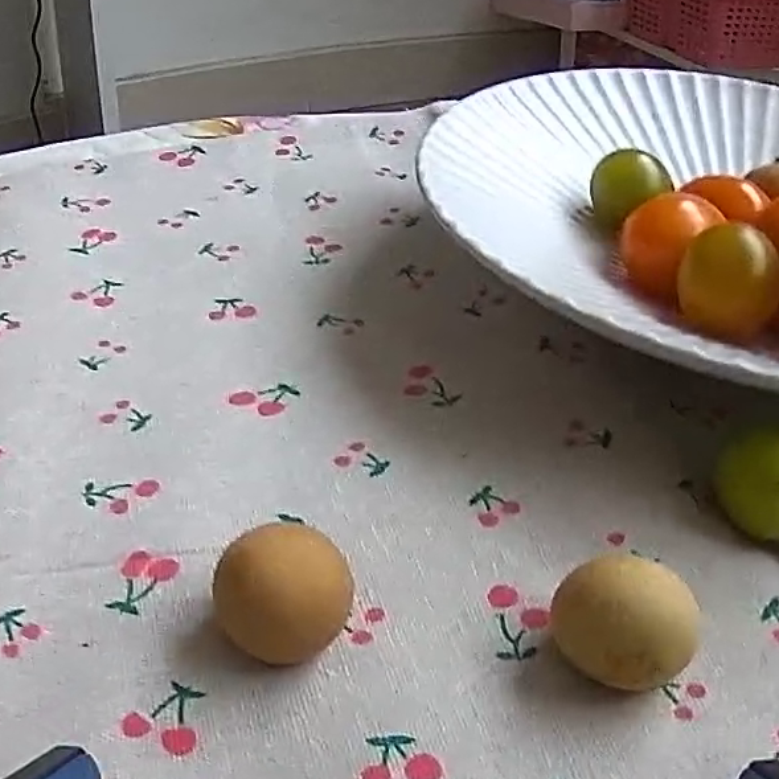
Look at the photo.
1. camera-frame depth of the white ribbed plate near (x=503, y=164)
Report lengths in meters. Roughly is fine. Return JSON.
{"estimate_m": 0.29}
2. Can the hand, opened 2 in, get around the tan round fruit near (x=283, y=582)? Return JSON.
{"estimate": true}
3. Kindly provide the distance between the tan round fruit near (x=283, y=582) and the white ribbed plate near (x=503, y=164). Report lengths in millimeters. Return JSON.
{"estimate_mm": 175}
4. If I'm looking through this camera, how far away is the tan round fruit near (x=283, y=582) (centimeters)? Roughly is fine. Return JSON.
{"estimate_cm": 17}
